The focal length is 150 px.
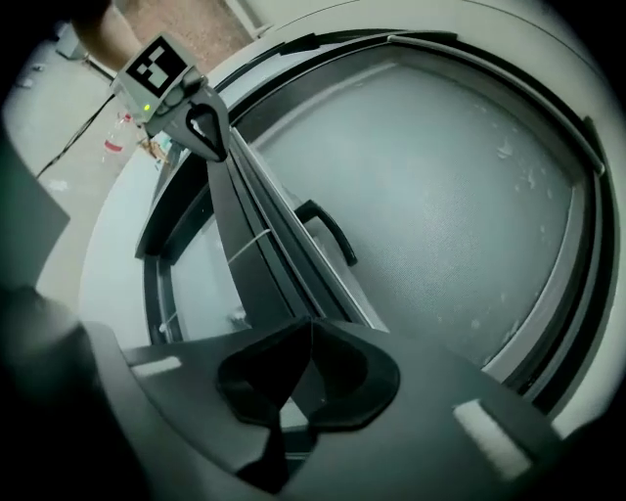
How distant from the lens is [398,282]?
0.21 m

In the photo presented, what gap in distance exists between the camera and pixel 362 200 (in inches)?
10.40

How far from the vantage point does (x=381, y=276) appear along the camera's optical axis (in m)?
0.22

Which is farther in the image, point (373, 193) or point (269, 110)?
point (269, 110)

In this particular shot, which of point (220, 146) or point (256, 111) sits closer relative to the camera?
point (220, 146)

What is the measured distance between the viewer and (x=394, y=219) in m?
0.23

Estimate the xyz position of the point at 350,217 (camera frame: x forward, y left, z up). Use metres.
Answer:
(0.264, -0.074, 0.046)

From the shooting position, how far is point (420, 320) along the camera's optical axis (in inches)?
7.18

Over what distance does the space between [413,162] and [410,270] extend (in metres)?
0.21

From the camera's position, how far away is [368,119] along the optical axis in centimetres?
30.9

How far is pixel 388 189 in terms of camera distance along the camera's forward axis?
0.25m

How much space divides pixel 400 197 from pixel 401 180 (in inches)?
1.49

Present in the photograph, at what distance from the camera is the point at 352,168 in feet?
0.94

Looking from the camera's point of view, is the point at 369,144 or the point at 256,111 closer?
the point at 369,144

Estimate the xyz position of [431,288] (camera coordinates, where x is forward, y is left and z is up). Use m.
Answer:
(0.188, -0.191, -0.071)

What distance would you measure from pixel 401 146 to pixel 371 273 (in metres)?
0.28

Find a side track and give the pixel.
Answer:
[576, 255]

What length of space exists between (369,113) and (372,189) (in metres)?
0.27
